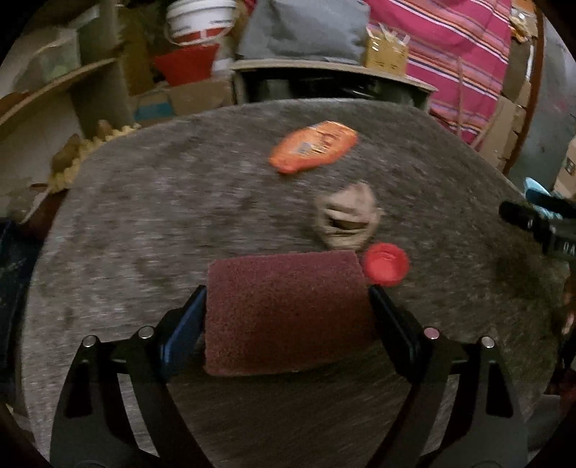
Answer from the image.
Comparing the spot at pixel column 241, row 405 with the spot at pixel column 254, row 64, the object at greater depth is the spot at pixel column 254, row 64.
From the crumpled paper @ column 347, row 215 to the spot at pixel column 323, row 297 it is 60 millimeters.
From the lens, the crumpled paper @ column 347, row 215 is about 143 millimeters away.
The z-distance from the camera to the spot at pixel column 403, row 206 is 193 millimeters.
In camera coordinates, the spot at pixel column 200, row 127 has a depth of 295 millimeters.
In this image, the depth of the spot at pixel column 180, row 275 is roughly 144 millimeters.
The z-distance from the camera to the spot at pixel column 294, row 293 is 107 millimeters.
